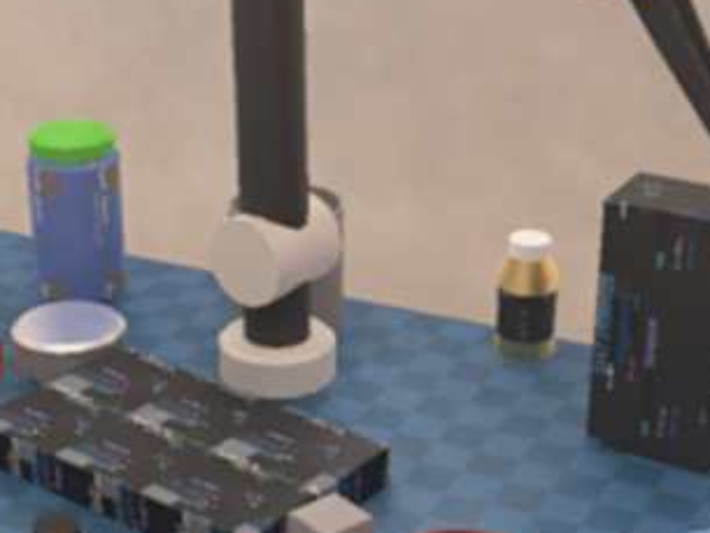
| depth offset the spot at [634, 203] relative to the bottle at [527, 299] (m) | -0.18 |
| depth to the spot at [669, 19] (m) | 0.97 |
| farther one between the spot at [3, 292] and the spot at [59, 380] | spot at [3, 292] |
